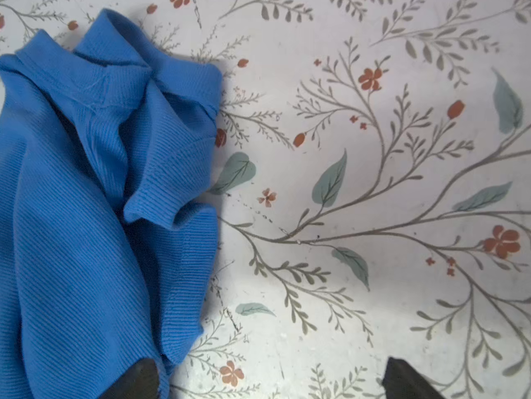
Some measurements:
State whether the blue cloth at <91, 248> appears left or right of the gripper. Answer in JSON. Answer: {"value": "left"}
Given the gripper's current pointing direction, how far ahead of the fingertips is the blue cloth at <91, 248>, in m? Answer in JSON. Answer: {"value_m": 0.069}
